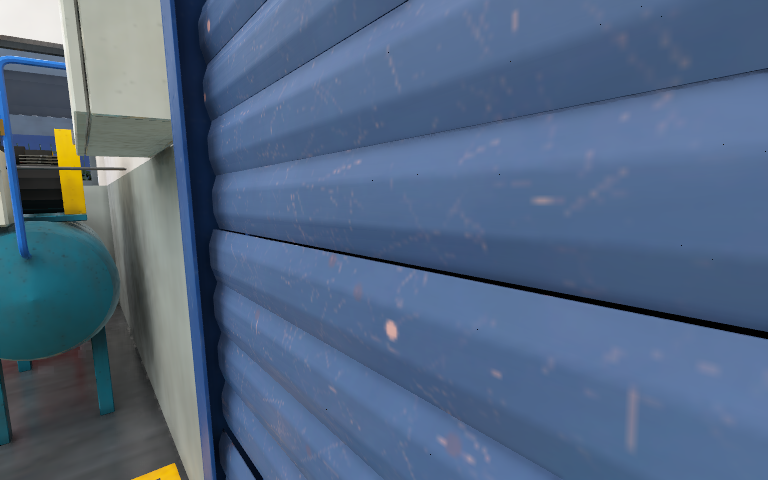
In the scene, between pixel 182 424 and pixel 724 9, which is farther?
pixel 182 424

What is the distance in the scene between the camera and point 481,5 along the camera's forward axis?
0.527 ft

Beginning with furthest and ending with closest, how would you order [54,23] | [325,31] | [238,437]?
[54,23]
[238,437]
[325,31]

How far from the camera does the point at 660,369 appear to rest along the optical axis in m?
0.116

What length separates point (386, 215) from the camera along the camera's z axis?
0.735 ft

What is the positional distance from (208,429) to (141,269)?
151.9cm

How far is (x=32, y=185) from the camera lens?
1.539m

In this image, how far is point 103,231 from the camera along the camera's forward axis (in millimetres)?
3193

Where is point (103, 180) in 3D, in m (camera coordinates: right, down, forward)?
(-2.252, -0.478, 3.168)

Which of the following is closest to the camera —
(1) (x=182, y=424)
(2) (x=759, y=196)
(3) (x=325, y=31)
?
(2) (x=759, y=196)

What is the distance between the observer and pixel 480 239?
0.173m

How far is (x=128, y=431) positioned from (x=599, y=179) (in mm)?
1882

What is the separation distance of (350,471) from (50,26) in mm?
3980

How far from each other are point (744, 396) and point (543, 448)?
0.232ft

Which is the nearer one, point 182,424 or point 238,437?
point 238,437

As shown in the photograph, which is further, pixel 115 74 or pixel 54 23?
pixel 54 23

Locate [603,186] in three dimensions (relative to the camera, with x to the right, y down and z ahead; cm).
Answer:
(7.2, -1.8, 13.0)

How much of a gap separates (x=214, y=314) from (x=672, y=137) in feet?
1.766

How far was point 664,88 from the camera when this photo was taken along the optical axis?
0.120m

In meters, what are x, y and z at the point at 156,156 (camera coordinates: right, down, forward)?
(-0.654, -0.240, 1.134)

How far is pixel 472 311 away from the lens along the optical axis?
172 mm

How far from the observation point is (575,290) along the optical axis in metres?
0.147

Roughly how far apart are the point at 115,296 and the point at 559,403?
5.806 ft
